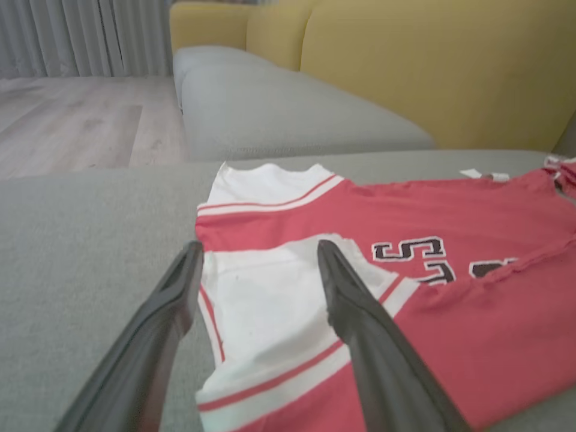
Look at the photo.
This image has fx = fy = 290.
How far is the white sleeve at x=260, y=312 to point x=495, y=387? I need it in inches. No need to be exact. About 5 inches.
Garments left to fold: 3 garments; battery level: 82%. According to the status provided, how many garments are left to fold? 3 garments
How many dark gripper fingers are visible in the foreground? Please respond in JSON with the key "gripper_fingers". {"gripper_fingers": 2}
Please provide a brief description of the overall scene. A red and white garment with dark, white-outlined lettering lies on a flat grey surface in front of a gripper. Behind it are grey and yellow upholstered furniture, a pale floor with a wood-like appearance, and light grey vertical folds resembling a curtain.
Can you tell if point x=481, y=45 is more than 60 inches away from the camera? No.
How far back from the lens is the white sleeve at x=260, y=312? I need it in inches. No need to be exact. About 7 inches.
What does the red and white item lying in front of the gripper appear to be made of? It appears to be made of soft woven or knitted fabric.
